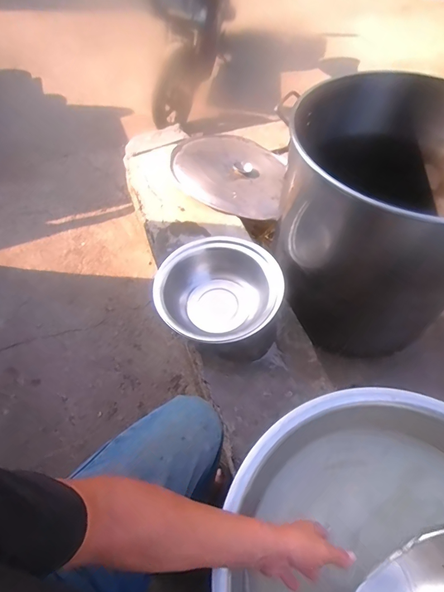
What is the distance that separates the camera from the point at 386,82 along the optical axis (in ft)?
2.36

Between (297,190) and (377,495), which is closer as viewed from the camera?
(377,495)

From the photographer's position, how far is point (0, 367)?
3.689 ft

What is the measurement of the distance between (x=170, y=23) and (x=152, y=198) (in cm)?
89.6

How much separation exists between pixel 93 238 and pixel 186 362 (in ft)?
2.24

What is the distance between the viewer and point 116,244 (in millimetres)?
1403

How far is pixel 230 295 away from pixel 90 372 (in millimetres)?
520

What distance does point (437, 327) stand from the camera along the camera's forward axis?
3.122 feet

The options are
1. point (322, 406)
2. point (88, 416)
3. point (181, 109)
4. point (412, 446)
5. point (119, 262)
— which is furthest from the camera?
point (181, 109)

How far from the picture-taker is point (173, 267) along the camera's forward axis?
0.85 m

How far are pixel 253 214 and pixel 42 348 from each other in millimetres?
768

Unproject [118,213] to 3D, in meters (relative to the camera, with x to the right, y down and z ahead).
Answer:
(-0.435, -0.348, 1.536)

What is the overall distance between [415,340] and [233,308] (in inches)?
19.10

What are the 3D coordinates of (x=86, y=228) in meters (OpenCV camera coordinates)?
(-0.546, -0.270, 1.469)

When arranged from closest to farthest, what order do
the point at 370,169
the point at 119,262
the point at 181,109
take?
the point at 370,169, the point at 119,262, the point at 181,109

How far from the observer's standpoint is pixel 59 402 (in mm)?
1032

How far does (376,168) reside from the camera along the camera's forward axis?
2.825ft

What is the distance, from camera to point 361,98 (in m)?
0.75

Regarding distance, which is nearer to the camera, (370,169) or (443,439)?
(443,439)

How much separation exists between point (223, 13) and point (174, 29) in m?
1.13

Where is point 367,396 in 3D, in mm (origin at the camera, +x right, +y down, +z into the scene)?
(235, 162, 589)

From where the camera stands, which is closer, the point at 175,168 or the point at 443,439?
the point at 443,439

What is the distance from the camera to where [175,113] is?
180.2cm
